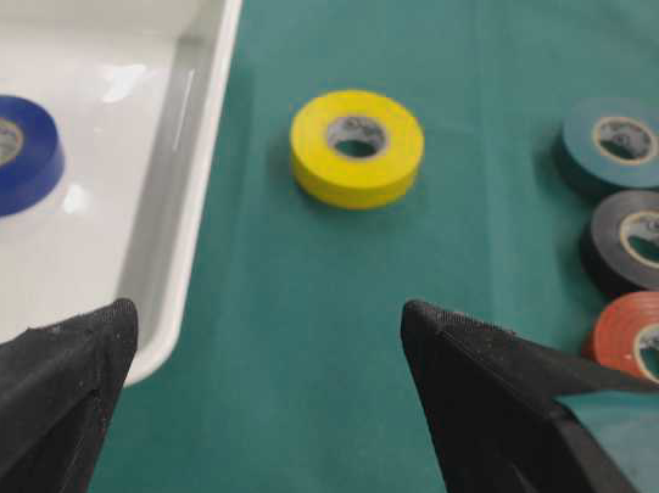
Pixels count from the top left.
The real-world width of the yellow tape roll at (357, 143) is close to 7.4 cm.
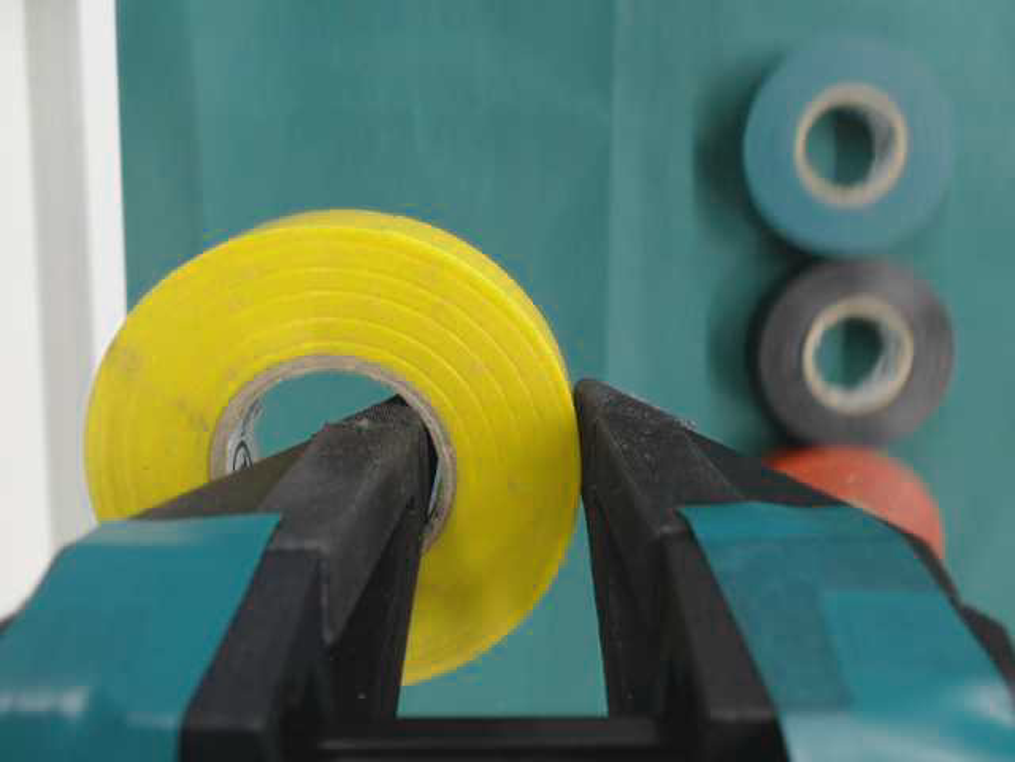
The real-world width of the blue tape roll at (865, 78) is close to 6.9 cm.
